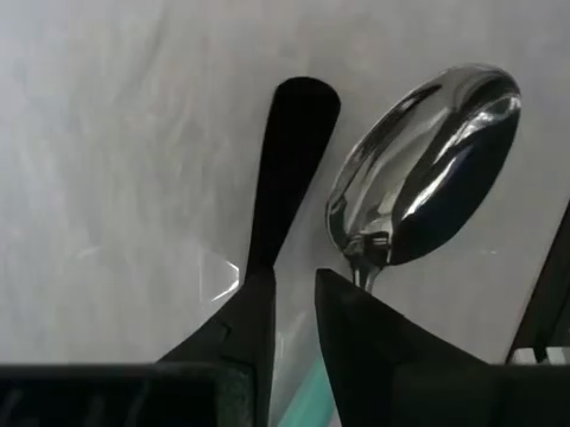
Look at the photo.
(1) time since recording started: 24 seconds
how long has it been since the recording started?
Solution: it's been 24 seconds since the recording started.
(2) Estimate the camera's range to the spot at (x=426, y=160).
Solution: 92 millimetres
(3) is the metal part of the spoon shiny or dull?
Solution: it's shiny, with bright and dark reflections across it.
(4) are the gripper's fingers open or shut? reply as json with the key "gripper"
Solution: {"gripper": "open"}
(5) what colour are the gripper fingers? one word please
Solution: black
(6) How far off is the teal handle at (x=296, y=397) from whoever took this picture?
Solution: 134 millimetres
